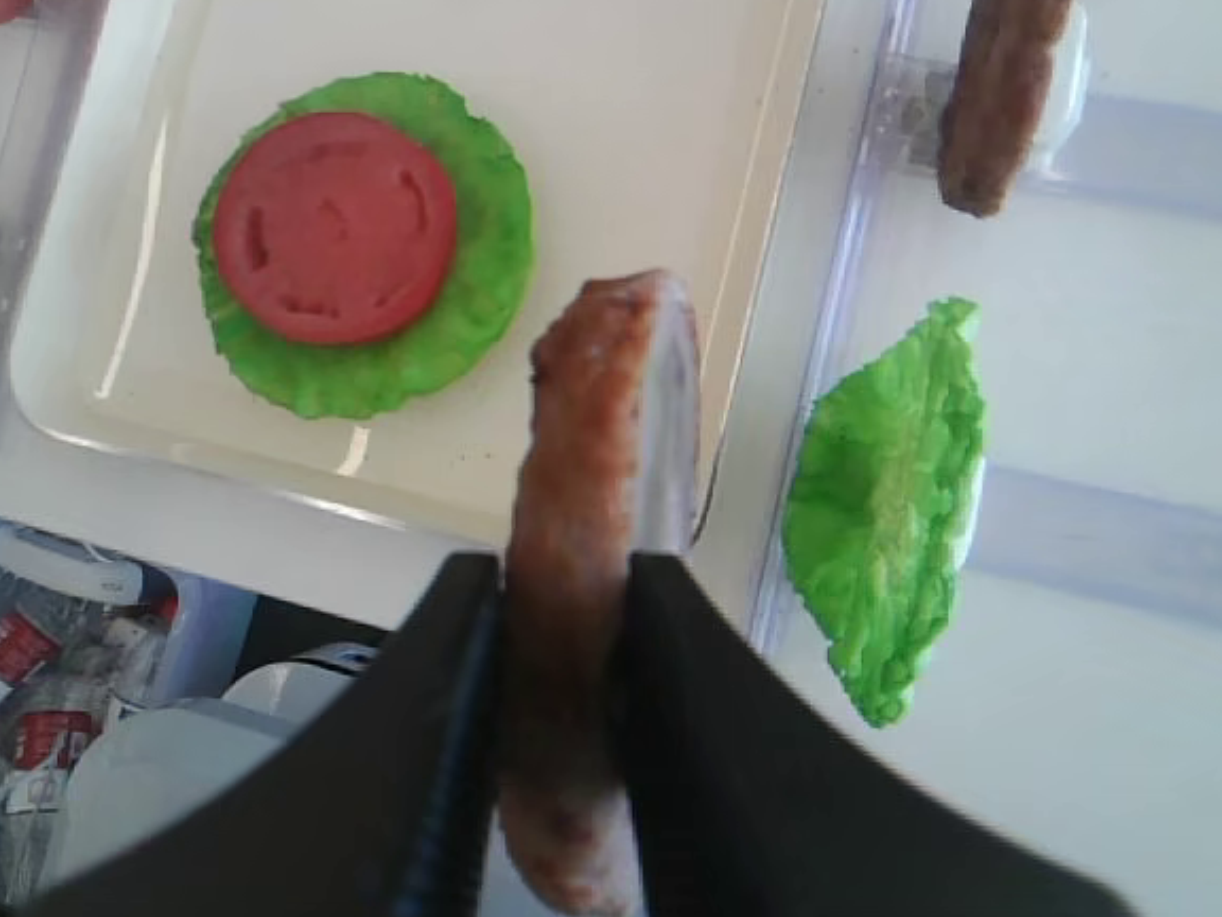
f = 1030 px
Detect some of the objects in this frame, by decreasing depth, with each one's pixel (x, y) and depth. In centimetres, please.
plastic bottle: [141, 644]; 106.0 cm
plastic bottle: [60, 716]; 104.0 cm
red tomato slice: [332, 228]; 34.9 cm
green lettuce leaf: [486, 285]; 34.4 cm
green lettuce leaf: [881, 499]; 30.6 cm

